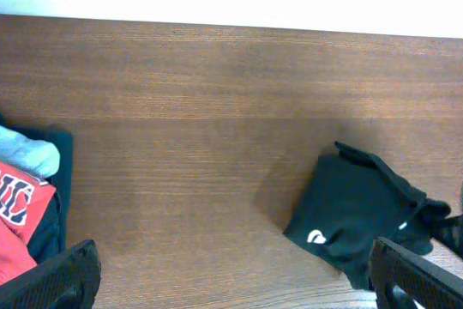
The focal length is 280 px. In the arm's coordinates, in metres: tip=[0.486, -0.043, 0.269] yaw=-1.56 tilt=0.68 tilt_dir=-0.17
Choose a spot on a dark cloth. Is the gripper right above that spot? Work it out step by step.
Dark cloth: at (360, 202)
Going straight down, the gripper lands at: (204, 225)
Offset right in the picture ≈ 0.190 m
Offset up in the picture ≈ 0.030 m
Picture right, in the arm's axes = (cos(yaw), sin(yaw)) = (cos(-1.56), sin(-1.56)) = (0.011, -1.000)
Picture up, in the arm's axes = (-sin(yaw), cos(yaw)) = (1.000, 0.011)
Move = offset right × picture right + offset up × picture up = 0.190 × (0.011, -1.000) + 0.030 × (1.000, 0.011) = (0.032, -0.190) m
Goal = tip + move = (0.486, -0.043) + (0.032, -0.190) = (0.518, -0.233) m
Distance to move = √(0.032² + (-0.190)²) = 0.193 m
Lined up (within 0.02 m)? 0.193 ≥ 0.02, so no
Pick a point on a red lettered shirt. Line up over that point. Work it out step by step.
Red lettered shirt: at (6, 196)
Going straight down, the gripper lands at: (204, 225)
Offset right in the picture ≈ -0.179 m
Offset up in the picture ≈ 0.026 m
Picture right, in the arm's axes = (cos(yaw), sin(yaw)) = (cos(-1.56), sin(-1.56)) = (0.011, -1.000)
Picture up, in the arm's axes = (-sin(yaw), cos(yaw)) = (1.000, 0.011)
Move = offset right × picture right + offset up × picture up = -0.179 × (0.011, -1.000) + 0.026 × (1.000, 0.011) = (0.024, 0.179) m
Goal = tip + move = (0.486, -0.043) + (0.024, 0.179) = (0.510, 0.136) m
Distance to move = √(0.024² + 0.179²) = 0.181 m
Lined up to begin with (within 0.02 m)? 0.181 ≥ 0.02, so no
